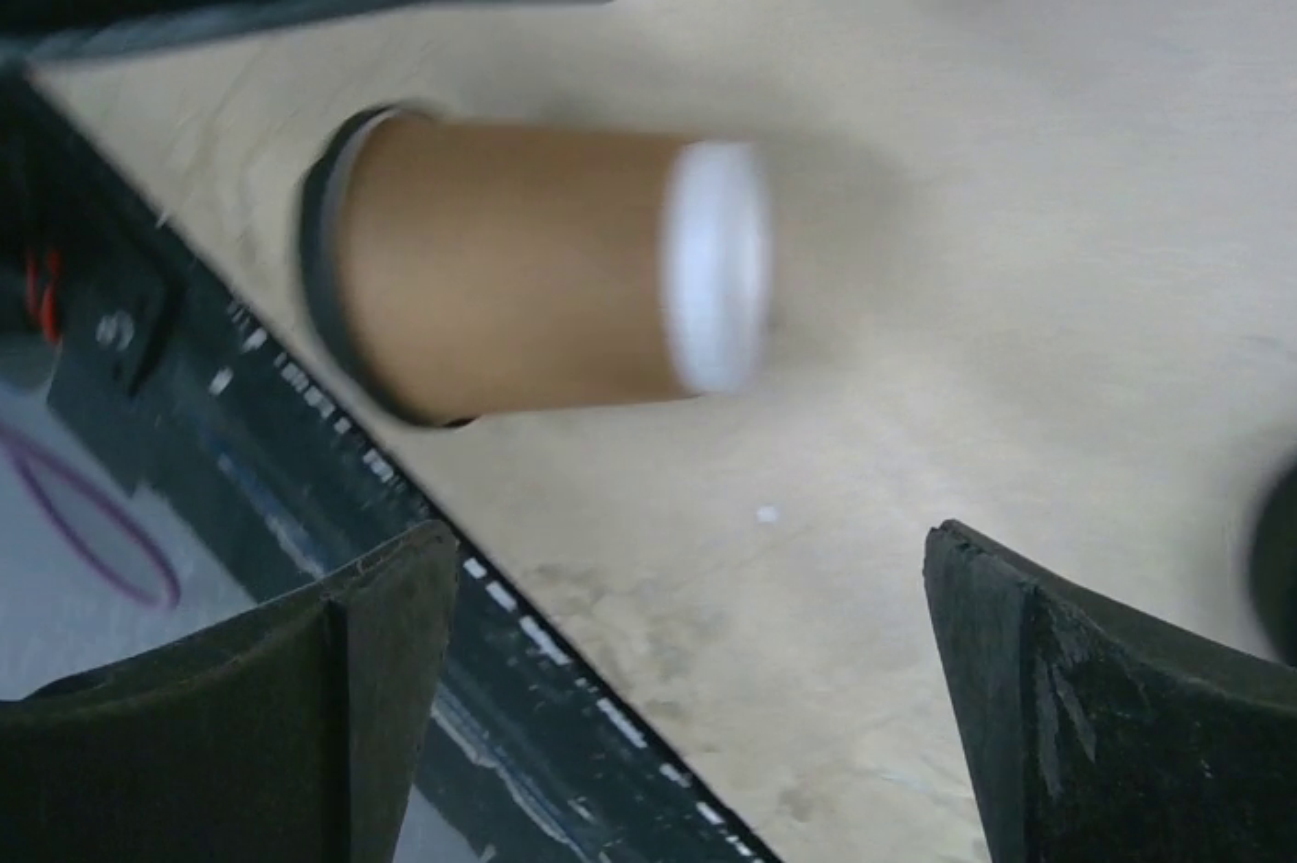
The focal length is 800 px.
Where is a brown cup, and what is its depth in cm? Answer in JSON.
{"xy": [544, 256], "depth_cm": 17.9}
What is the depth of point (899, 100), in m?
0.207
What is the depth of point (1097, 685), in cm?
8.5
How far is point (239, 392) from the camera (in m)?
0.334
